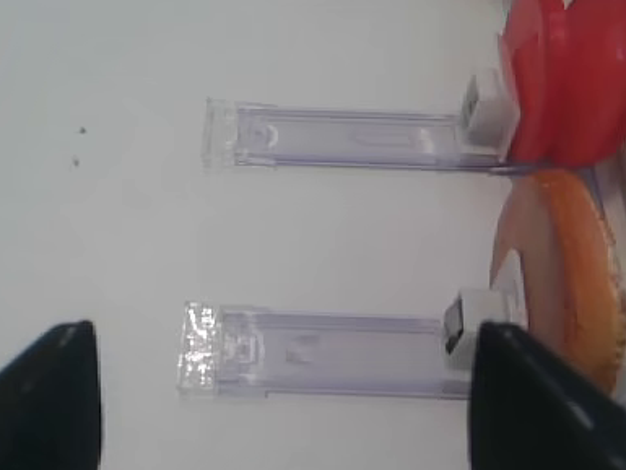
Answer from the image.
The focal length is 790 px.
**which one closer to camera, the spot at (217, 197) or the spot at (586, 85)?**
The spot at (586, 85)

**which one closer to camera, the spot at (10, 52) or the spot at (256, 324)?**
The spot at (256, 324)

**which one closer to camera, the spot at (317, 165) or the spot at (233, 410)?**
The spot at (233, 410)

